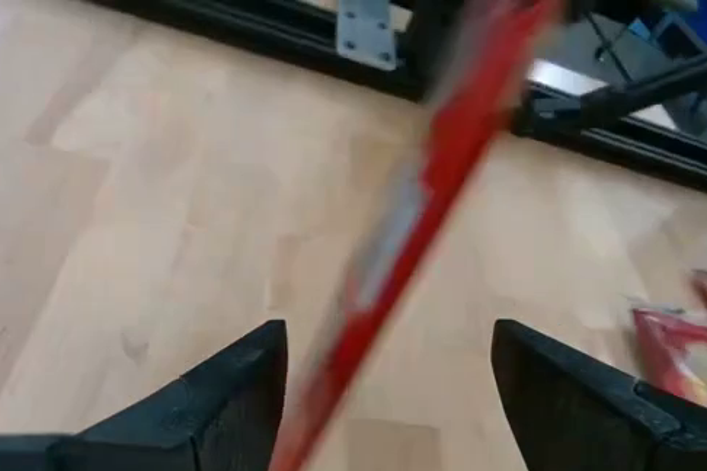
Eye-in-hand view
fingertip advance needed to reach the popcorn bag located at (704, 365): 16.3 centimeters
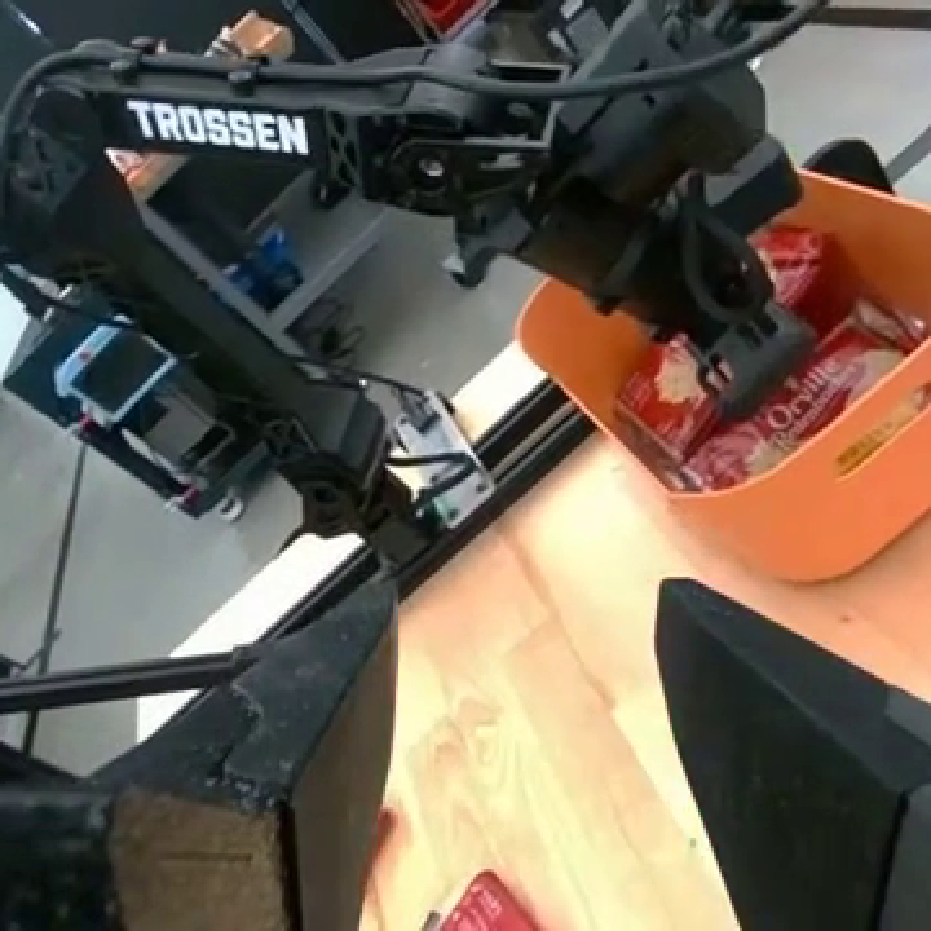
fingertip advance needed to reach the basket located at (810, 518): 27.8 centimeters
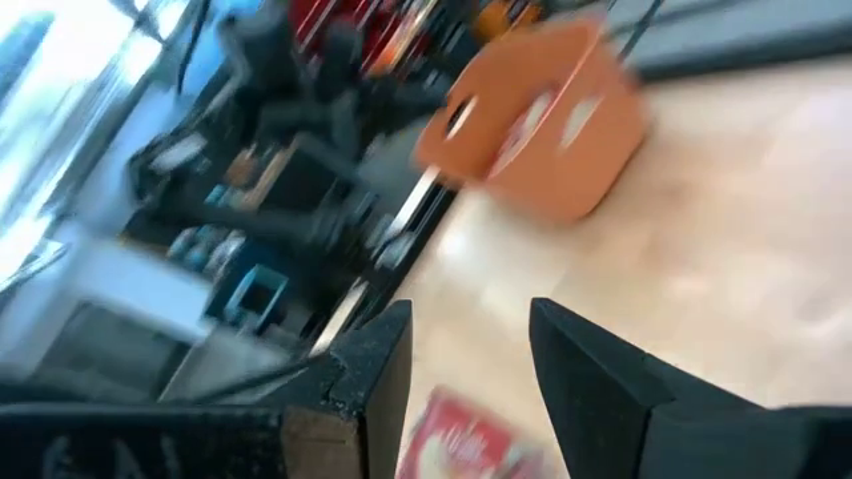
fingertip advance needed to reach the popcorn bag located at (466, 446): 20.2 centimeters
